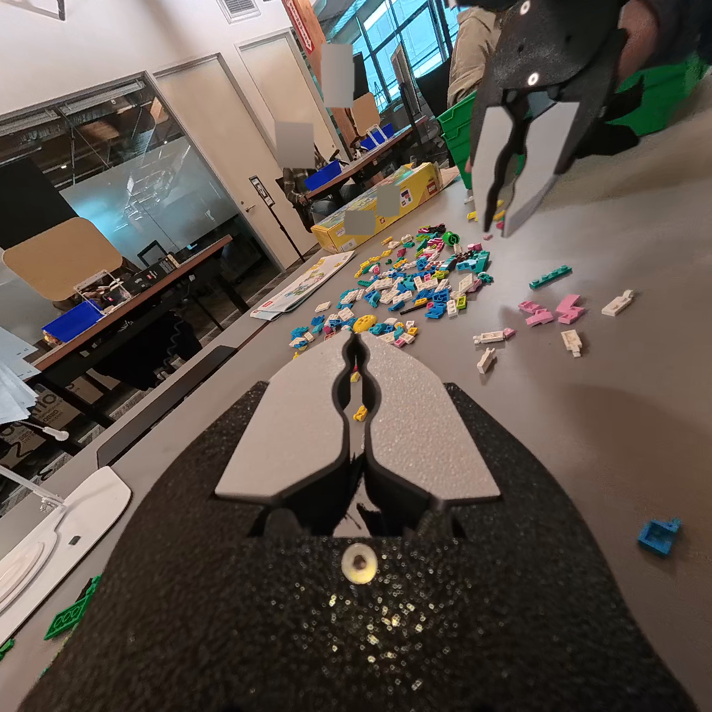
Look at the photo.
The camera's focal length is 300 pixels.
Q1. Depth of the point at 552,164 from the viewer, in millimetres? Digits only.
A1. 217

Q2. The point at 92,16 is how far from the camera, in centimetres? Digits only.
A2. 280.2

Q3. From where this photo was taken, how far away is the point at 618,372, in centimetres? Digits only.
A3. 16.9

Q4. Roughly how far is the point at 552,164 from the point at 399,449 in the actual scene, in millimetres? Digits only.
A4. 254

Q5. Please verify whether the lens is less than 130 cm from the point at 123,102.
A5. no

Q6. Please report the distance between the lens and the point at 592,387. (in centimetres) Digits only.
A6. 17.0

